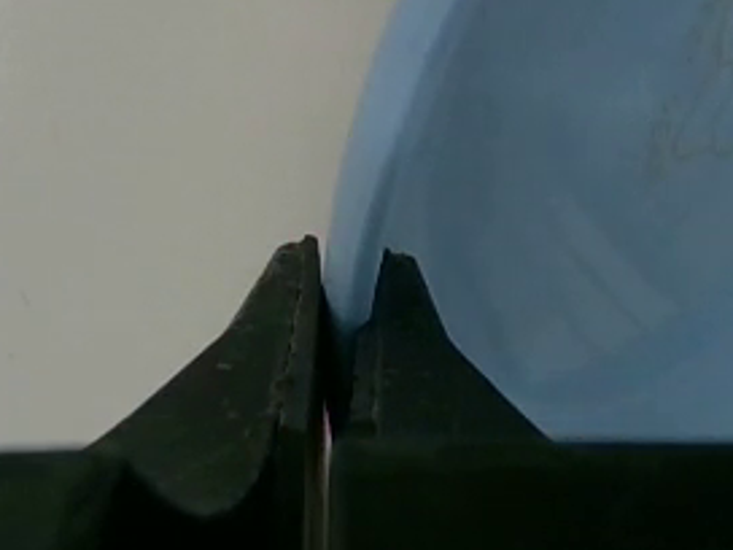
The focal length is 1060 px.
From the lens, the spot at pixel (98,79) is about 34.4 centimeters away.
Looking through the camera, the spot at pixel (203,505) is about 6.2 centimeters away.
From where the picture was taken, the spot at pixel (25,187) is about 34.8 centimeters away.
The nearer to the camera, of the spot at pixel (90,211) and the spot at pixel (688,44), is the spot at pixel (688,44).
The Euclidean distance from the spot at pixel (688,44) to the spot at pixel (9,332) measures 27.1 centimeters.
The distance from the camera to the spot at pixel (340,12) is 38.6 centimeters.
